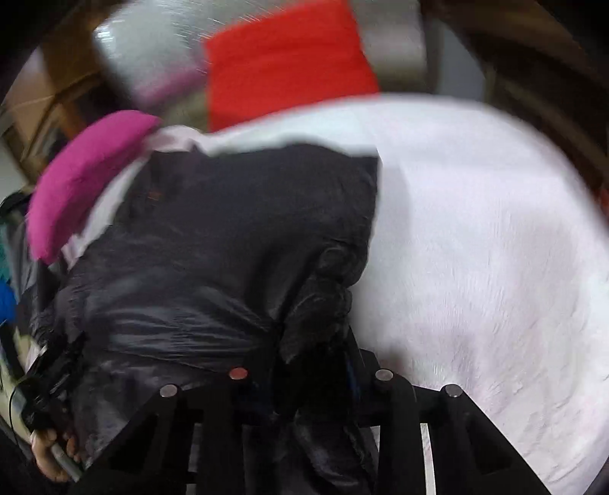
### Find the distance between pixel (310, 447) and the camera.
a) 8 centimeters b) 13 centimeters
a

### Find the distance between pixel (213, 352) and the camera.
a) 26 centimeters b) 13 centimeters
b

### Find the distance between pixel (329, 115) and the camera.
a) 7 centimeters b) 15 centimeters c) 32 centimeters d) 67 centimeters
c

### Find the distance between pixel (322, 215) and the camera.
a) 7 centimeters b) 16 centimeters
b

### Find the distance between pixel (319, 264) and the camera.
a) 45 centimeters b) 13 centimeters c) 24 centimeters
b

